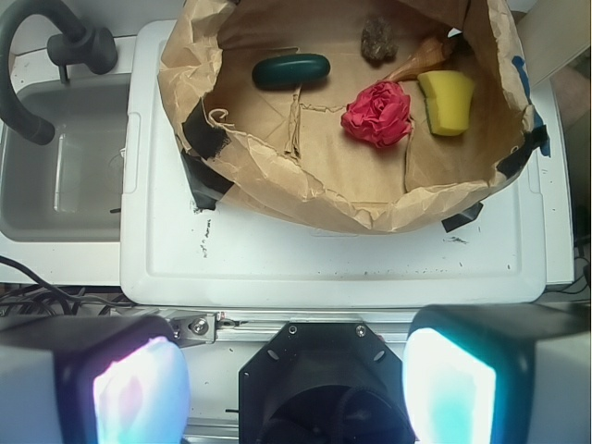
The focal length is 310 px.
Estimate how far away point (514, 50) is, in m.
0.17
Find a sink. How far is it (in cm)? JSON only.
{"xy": [55, 156], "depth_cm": 37.9}
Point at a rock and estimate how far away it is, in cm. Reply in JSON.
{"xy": [378, 42], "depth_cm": 26.8}
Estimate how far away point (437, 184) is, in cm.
27.2
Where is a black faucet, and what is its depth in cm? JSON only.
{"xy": [91, 50], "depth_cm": 29.2}
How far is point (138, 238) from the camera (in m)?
0.29
